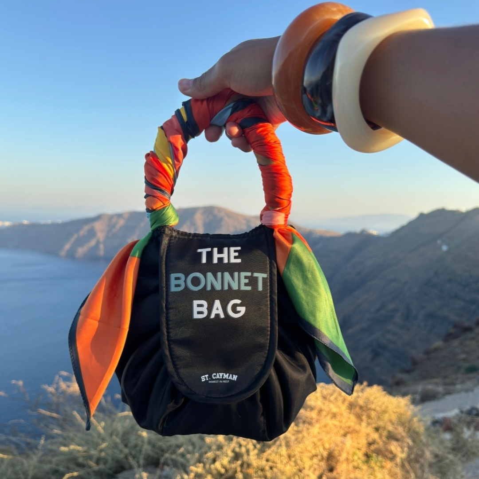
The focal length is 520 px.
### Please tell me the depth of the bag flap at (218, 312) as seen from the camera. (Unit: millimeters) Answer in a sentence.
The z-distance from the camera to the bag flap at (218, 312) is 486 millimeters.

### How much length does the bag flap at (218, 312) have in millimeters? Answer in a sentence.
Measured end to end, the bag flap at (218, 312) is approximately 158 millimeters.

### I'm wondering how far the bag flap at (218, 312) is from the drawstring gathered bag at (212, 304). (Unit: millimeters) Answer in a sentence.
The distance separating the drawstring gathered bag at (212, 304) and the bag flap at (218, 312) is roughly 10 millimeters.

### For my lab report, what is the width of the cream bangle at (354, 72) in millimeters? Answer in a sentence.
In reality, the cream bangle at (354, 72) is 82 millimeters wide.

